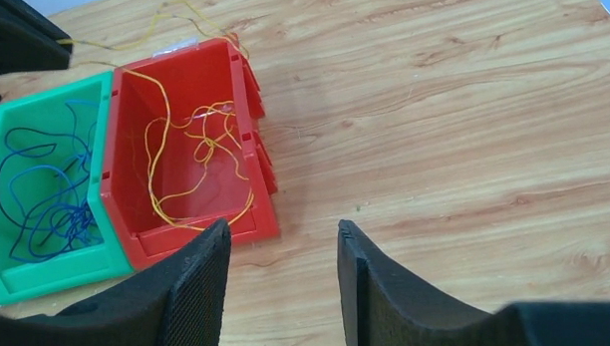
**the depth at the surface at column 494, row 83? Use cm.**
Around 38.7 cm

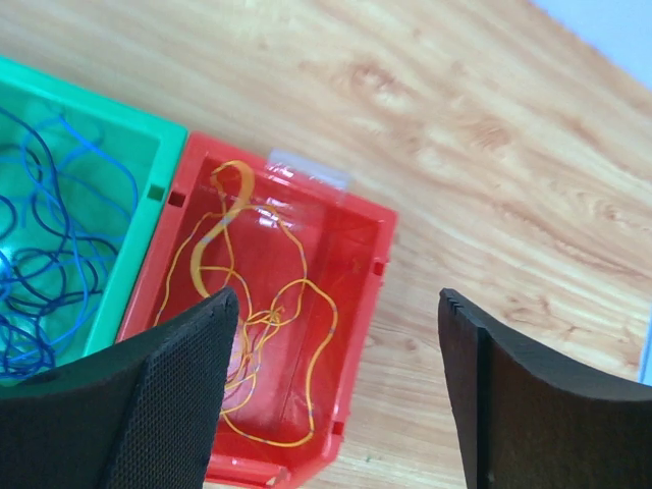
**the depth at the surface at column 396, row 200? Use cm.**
Around 33.8 cm

